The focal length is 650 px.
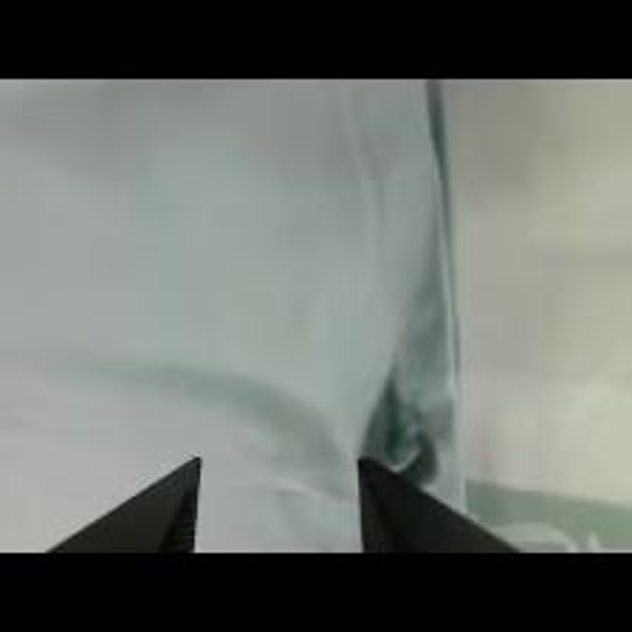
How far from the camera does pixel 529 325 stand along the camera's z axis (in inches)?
7.07

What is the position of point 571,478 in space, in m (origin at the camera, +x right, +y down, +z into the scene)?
(0.090, 0.038, 0.196)

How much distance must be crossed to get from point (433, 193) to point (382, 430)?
0.274 feet

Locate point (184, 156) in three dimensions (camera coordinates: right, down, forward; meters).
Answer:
(-0.028, -0.060, 0.200)

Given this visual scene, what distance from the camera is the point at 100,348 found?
265 millimetres

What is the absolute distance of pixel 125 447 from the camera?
0.956ft

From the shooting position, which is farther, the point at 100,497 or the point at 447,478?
the point at 100,497

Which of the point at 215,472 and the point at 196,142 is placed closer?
the point at 196,142

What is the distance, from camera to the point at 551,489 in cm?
20.0

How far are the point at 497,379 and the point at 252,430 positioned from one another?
0.10m

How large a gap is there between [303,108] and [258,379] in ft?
0.32

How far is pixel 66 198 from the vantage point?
0.23 meters

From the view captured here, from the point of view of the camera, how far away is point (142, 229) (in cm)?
22.3

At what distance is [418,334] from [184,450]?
122mm

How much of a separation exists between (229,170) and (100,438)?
0.15m

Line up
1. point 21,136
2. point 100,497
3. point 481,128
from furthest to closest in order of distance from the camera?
point 100,497
point 21,136
point 481,128

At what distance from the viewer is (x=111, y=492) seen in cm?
31.6

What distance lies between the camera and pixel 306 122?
17.7cm

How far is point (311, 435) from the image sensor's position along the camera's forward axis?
0.24m

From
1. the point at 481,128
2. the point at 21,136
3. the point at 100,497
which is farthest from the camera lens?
the point at 100,497

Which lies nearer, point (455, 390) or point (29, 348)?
point (455, 390)

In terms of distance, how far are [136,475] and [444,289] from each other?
0.581ft

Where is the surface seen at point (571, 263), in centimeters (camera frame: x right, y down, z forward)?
(7.6, -2.2, 16.6)
